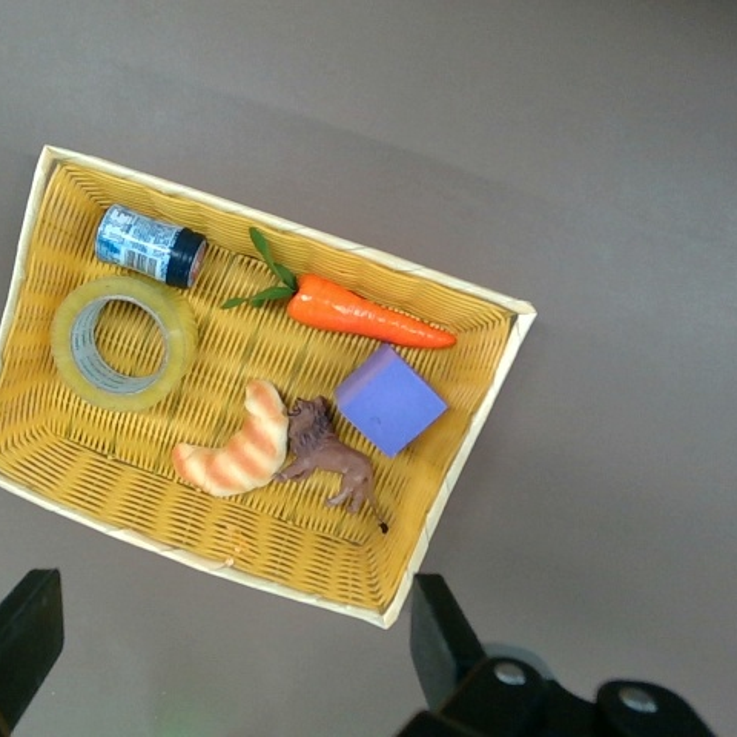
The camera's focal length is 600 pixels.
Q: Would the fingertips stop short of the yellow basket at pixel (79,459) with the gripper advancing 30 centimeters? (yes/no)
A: yes
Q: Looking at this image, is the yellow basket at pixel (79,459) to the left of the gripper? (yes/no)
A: yes
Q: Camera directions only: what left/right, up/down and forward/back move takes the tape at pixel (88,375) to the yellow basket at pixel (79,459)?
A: 2.5 centimeters to the left, then 7.8 centimeters down, then 4.9 centimeters forward
